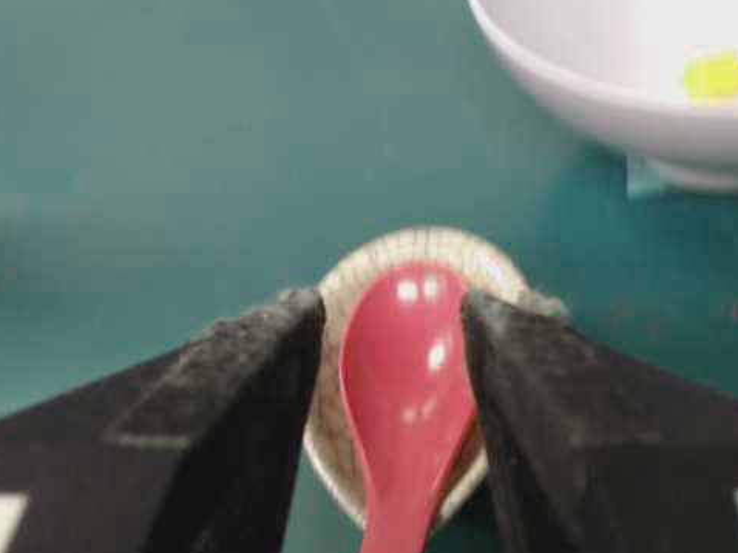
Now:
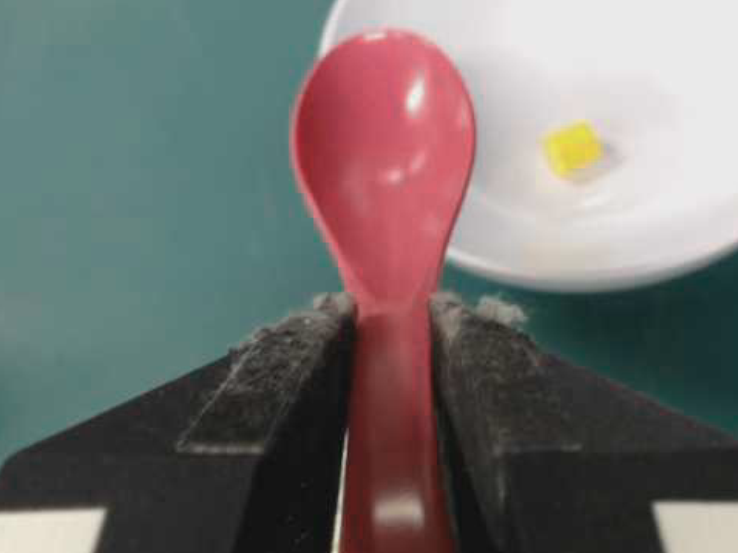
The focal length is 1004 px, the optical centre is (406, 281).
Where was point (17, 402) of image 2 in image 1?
[110, 293]
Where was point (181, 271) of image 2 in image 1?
[295, 187]
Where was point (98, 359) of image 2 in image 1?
[199, 258]
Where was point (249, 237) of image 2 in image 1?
[369, 161]
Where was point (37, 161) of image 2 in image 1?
[166, 96]
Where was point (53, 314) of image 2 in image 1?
[159, 219]
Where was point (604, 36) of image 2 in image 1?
out of view
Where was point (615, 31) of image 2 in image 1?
out of view
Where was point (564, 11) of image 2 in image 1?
out of view
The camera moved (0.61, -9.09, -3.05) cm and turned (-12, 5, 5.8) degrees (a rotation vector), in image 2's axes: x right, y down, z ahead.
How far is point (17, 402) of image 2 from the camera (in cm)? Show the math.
Same point in image 1: (110, 293)
Lens distortion: small
Without the rotation = (110, 293) rotated by (12, -5, -5.8) degrees = (-2, 114)
Shift in y = 114 - 402 = -288 px
Pixels from centre = 114 - 281 = -167 px
Depth = (focal length * move down - pixels from centre * move ahead) / shift = (1004 * (-9.09) - (-167) * (-3.05)) / (-288) = (-9126.36 - 509.35) / (-288) = -9635.71 / (-288) = 33.5 cm
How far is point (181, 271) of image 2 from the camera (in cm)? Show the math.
Same point in image 1: (295, 187)
Lens distortion: small
Without the rotation = (295, 187) rotated by (12, -5, -5.8) degrees = (178, -18)
Shift in y = -18 - 271 = -289 px
Pixels from centre = -18 - 281 = -299 px
Depth = (focal length * move down - pixels from centre * move ahead) / shift = (1004 * (-9.09) - (-299) * (-3.05)) / (-289) = (-9126.36 - 911.95) / (-289) = -10038.31 / (-289) = 34.7 cm
